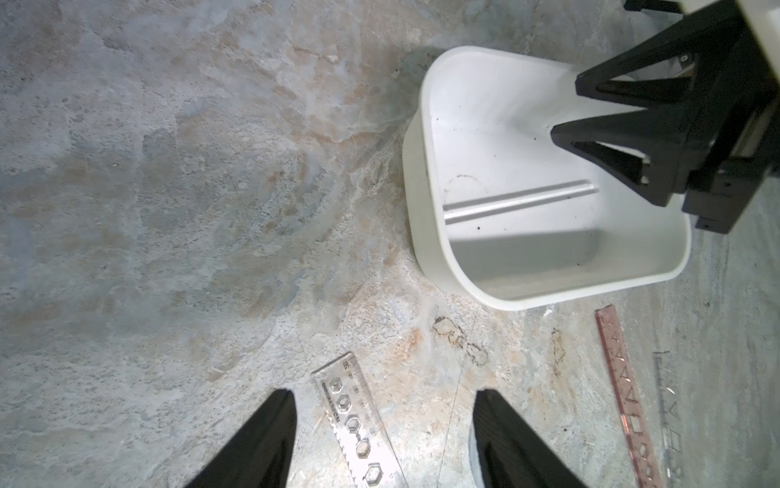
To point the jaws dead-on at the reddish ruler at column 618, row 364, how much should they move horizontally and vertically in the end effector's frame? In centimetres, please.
It's 23.5 centimetres to the right and 13.2 centimetres down.
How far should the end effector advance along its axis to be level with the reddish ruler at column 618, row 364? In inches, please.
Looks like 5.2 inches.
